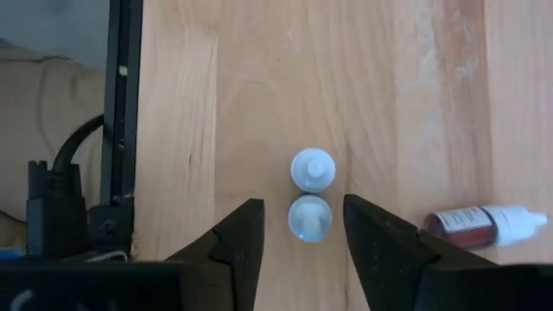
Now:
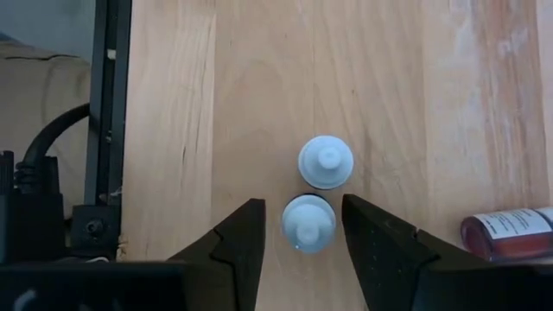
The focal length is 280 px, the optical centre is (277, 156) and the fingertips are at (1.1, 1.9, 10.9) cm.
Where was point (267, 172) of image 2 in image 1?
[263, 177]
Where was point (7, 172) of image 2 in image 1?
[42, 179]
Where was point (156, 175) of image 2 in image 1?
[166, 180]
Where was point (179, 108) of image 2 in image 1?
[185, 121]
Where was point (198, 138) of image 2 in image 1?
[202, 147]
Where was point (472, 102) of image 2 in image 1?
[434, 118]
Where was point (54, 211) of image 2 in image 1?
[78, 212]
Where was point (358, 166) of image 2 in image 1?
[340, 172]
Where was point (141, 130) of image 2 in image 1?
[151, 139]
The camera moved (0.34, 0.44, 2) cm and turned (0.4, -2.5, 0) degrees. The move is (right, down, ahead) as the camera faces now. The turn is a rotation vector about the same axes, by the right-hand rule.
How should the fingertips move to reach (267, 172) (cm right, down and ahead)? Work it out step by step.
Match in image 1: (263, 177)
Lens distortion: small
Corrected for the turn = (263, 177) rotated by (-0.4, 2.5, 0) degrees = (275, 179)
Shift in x = 275 - 267 = 8 px, too small to triangulate
Estimated depth: about 12.1 cm
Right of the camera = (x - centre x) * depth / focal length = (267 - 277) * 12.1 / 280 = -0.4 cm
Down from the camera = (y - centre y) * depth / focal length = (172 - 156) * 12.1 / 280 = 0.7 cm
From the fingertips = (right, down, depth) - fingertips = (-0.4, 0.7, 12.1) - (1.1, 1.9, 10.9) = (-1.5, -1.2, 1.2) cm
Is that point where the fingertips would close? no
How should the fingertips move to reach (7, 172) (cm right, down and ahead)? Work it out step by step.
Match in image 1: (42, 179)
Lens distortion: small
Corrected for the turn = (42, 179) rotated by (-0.4, 2.5, 0) degrees = (62, 180)
Shift in x = 62 - 7 = 55 px
Pixels from centre = 62 - 277 = -215 px
Depth = (focal length * move right - pixels from centre * move ahead) / shift = (280 * 0.34 - (-215) * 2) / 55 = (95.2 - (-430)) / 55 = 525.2 / 55 = 9.5 cm
Right of the camera = (x - centre x) * depth / focal length = (7 - 277) * 9.5 / 280 = -9.2 cm
Down from the camera = (y - centre y) * depth / focal length = (172 - 156) * 9.5 / 280 = 0.5 cm
From the fingertips = (right, down, depth) - fingertips = (-9.2, 0.5, 9.5) - (1.1, 1.9, 10.9) = (-10.3, -1.4, -1.4) cm
Is that point where the fingertips would close? no
